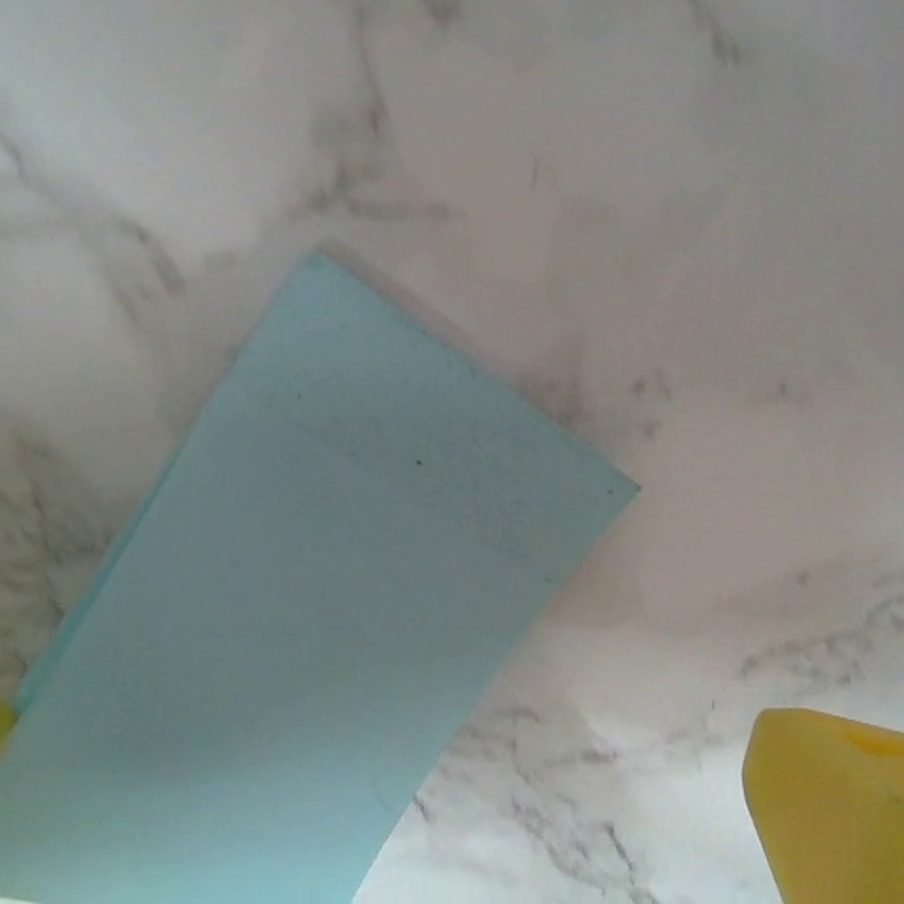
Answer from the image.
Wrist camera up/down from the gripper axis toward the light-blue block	Up
